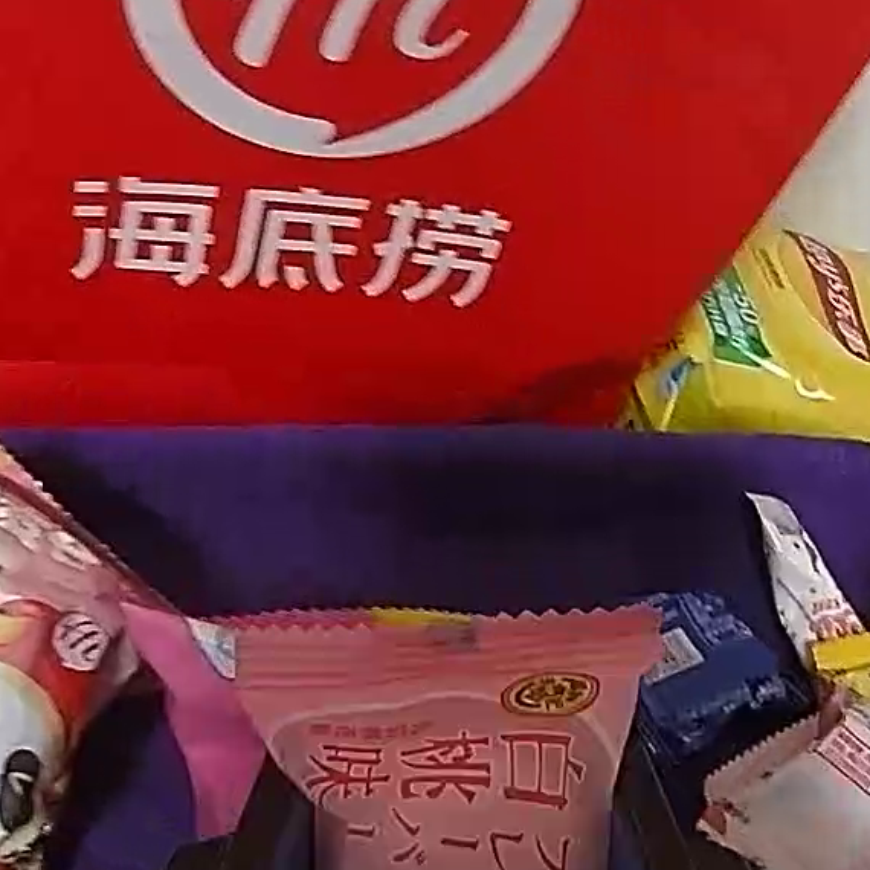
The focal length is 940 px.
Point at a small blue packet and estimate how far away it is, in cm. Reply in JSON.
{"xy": [719, 676], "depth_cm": 25.0}
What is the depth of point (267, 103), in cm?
16.2
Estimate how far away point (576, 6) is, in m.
0.157
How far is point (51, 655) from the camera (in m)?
0.156
